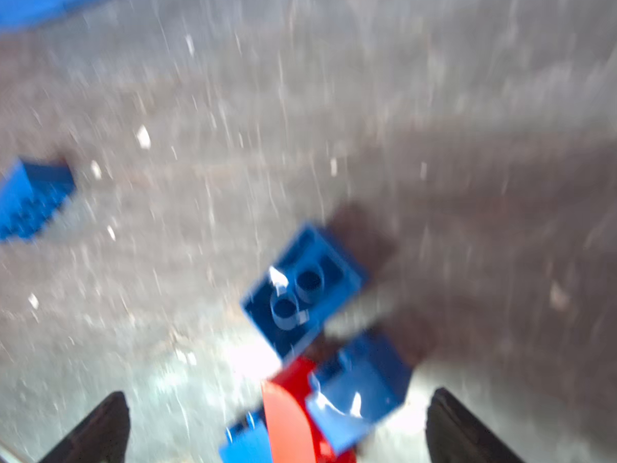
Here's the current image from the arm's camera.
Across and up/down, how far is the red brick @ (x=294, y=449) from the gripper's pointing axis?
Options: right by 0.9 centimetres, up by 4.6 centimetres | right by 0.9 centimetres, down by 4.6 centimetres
right by 0.9 centimetres, down by 4.6 centimetres
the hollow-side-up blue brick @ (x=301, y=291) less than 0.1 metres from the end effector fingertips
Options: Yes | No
Yes
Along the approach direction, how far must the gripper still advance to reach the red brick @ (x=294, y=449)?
1.8 centimetres
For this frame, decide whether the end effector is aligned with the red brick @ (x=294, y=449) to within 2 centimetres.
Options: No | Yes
No
